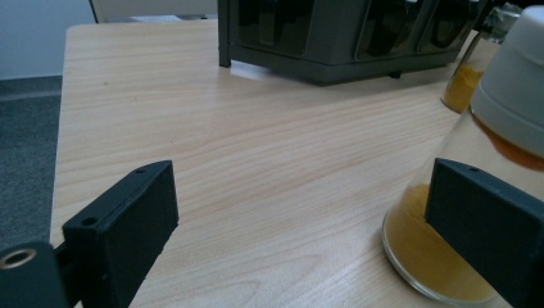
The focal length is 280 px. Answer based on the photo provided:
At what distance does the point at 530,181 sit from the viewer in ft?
0.366

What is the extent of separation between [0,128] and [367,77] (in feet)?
5.066

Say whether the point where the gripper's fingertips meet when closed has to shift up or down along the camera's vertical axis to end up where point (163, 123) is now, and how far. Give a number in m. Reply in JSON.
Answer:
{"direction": "up", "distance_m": 0.036}

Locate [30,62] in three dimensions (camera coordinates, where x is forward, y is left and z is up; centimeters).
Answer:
(138.0, 120.7, 46.1)

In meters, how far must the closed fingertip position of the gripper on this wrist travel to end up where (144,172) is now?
0.057

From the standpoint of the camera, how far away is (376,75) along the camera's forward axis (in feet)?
1.260

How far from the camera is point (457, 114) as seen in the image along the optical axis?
0.328 metres

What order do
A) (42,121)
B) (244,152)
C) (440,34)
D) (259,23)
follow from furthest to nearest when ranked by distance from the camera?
(42,121) > (440,34) > (259,23) > (244,152)

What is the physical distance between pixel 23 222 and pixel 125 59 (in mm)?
841

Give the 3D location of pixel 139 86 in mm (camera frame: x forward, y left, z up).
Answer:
(310, 148, 76)

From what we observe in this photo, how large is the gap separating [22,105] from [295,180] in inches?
66.70

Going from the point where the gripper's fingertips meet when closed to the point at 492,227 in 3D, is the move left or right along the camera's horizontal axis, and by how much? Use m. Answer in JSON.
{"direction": "right", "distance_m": 0.049}

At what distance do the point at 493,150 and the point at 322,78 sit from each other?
24.9 cm

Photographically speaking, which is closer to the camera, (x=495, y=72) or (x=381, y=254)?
(x=495, y=72)

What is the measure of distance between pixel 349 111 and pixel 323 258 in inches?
7.49

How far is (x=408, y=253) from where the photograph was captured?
5.97 inches

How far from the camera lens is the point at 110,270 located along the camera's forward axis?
61 mm

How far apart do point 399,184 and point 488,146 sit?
0.374ft

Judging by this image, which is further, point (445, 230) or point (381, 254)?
point (381, 254)

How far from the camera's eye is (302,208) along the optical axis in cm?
19.8

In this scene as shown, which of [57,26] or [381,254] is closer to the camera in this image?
[381,254]

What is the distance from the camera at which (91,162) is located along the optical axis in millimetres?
214

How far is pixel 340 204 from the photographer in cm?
20.5

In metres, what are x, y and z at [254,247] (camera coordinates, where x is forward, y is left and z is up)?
(0.172, 0.011, -0.057)

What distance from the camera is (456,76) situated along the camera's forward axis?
0.320 metres

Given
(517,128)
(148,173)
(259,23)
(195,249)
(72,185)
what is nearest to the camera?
(148,173)

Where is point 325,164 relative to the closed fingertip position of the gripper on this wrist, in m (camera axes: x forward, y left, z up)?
(0.125, -0.036, -0.001)
